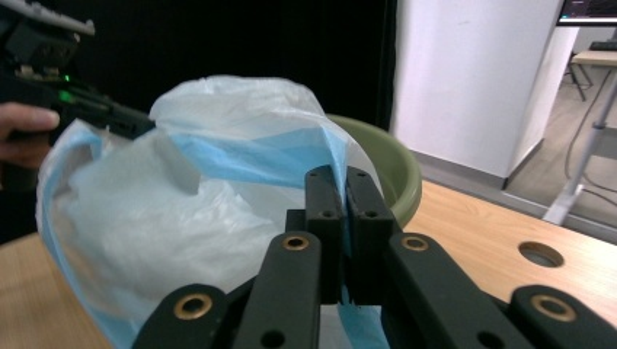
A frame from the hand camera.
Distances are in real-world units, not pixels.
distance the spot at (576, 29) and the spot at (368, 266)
The spot at (576, 29) and the spot at (368, 266) are 2.22 m apart.
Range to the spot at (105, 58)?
The spot at (105, 58) has a depth from the camera of 1.01 m.
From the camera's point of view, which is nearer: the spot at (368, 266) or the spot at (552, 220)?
Depth-wise, of the spot at (368, 266) and the spot at (552, 220), the nearer is the spot at (368, 266).
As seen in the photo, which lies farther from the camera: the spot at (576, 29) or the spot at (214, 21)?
Of the spot at (576, 29) and the spot at (214, 21), the one with the larger depth is the spot at (576, 29).
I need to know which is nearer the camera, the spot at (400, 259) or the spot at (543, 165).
The spot at (400, 259) and the spot at (543, 165) differ in depth, and the closer of them is the spot at (400, 259).
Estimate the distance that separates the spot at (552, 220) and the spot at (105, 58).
The distance from the spot at (552, 220) to the spot at (105, 58) is 1.88 m.
